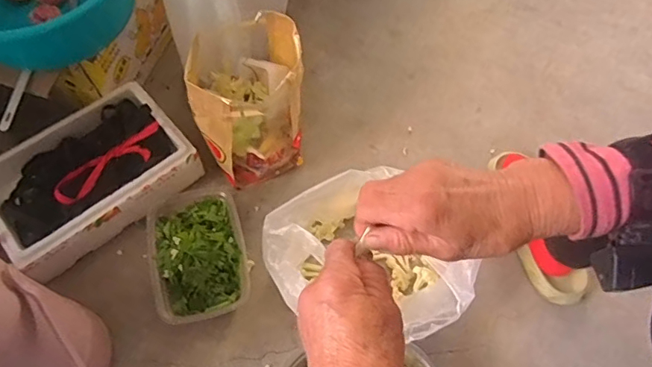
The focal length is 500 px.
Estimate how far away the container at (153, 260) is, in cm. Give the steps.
Edges: (199, 189), (199, 321)
True size ≈ 21.0 cm
Apparent size = 321 - 189 = 132 px
Distance = focal length * true size / apparent size = 500 * 21.0 / 132 = 79.5 cm
